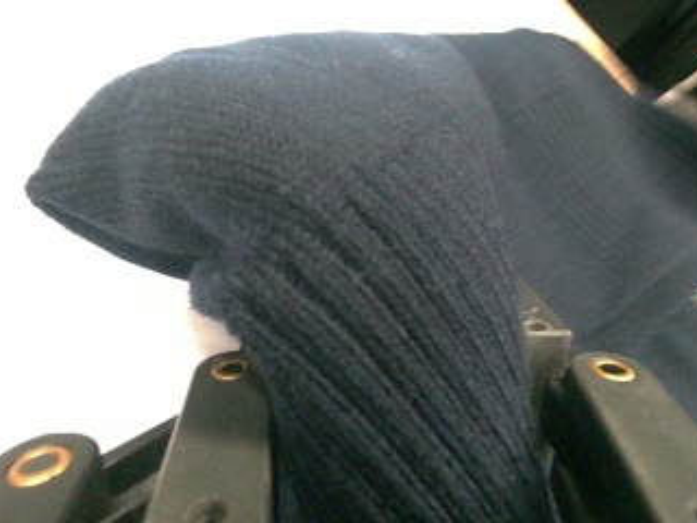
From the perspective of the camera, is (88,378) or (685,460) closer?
(685,460)

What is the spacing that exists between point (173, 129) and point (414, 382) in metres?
0.048

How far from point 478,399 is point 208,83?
0.058 metres

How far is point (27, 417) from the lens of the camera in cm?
9.7

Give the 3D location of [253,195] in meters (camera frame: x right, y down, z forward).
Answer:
(-0.013, -0.009, 0.063)

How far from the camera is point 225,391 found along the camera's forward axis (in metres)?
0.070

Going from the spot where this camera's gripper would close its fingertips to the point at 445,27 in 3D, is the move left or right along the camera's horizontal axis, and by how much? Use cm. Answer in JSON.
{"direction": "right", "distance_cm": 4.5}

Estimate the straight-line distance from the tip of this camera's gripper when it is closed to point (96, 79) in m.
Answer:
0.112

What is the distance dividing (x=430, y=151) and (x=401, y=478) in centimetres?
4.4

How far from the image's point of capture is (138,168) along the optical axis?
0.071m

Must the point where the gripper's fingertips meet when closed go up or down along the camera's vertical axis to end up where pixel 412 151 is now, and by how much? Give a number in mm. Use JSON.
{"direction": "up", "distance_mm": 22}

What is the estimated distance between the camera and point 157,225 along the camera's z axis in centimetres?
7.4

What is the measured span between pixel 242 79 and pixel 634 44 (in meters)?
1.693

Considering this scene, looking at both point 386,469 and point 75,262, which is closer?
point 386,469

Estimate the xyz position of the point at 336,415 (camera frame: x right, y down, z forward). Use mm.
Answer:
(-2, 20, 60)

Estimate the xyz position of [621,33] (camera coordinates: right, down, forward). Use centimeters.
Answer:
(81.2, -67.7, 138.9)

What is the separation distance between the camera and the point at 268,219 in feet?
0.206

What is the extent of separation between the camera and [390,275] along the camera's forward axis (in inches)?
2.42

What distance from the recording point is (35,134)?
127 millimetres

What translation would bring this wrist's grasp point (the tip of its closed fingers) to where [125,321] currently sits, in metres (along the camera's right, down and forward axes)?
(-0.064, 0.008, 0.002)

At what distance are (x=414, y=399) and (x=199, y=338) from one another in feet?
0.244

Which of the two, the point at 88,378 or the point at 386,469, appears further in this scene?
the point at 88,378

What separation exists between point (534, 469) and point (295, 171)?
0.052 metres

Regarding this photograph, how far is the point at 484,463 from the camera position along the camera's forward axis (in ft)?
0.201

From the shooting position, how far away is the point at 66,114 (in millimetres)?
134
